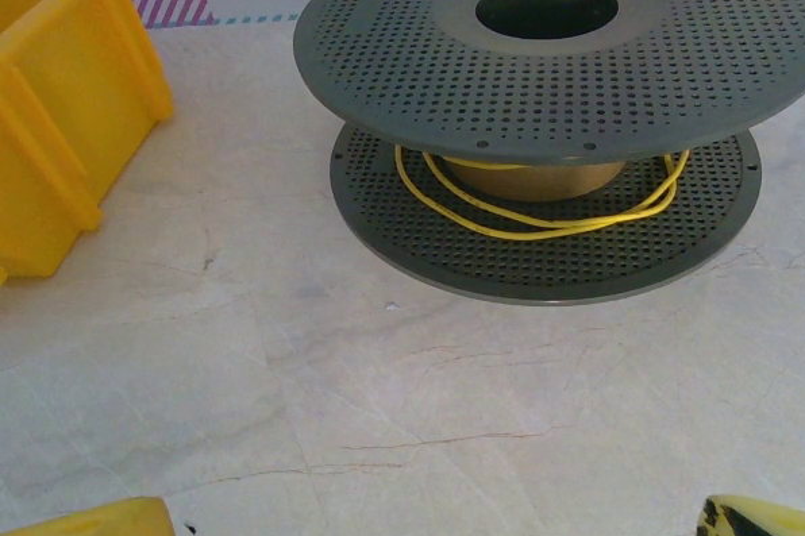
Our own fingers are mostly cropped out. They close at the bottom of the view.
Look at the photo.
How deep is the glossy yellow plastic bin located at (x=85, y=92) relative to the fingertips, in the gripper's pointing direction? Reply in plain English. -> Around 193 millimeters forward.
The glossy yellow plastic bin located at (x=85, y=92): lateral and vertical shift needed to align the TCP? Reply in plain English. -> It needs 158 millimeters to the left and 62 millimeters up.
